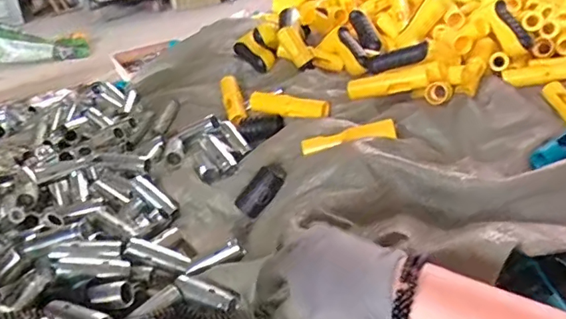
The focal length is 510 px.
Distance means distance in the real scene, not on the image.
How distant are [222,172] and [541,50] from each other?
1.754 feet

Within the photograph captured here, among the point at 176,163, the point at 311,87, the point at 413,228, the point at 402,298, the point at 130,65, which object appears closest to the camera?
the point at 402,298

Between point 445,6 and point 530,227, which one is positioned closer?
point 530,227

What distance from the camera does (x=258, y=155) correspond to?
679mm

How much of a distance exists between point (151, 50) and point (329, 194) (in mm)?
889

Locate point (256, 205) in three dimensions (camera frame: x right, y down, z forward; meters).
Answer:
(-0.032, 0.056, 0.620)

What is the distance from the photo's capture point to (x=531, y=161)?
62.5cm

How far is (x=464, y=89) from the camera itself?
2.455ft

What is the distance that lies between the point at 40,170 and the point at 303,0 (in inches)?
25.85

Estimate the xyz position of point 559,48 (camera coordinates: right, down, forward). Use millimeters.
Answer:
(433, -173, 797)

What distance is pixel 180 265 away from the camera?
0.563 meters

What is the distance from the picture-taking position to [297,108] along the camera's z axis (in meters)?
0.731

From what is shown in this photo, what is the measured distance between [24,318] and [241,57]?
0.611 meters

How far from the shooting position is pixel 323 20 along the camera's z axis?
3.120 feet

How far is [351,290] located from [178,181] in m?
0.365

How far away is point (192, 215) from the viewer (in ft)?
2.085

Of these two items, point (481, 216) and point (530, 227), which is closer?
point (530, 227)

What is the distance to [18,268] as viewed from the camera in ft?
1.793

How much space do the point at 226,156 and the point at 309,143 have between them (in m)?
0.115

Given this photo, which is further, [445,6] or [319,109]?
[445,6]

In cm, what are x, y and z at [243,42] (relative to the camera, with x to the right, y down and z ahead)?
(-7.3, -21.4, 93.3)

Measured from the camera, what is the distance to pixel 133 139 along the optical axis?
828 millimetres

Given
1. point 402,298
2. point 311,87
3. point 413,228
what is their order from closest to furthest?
point 402,298
point 413,228
point 311,87
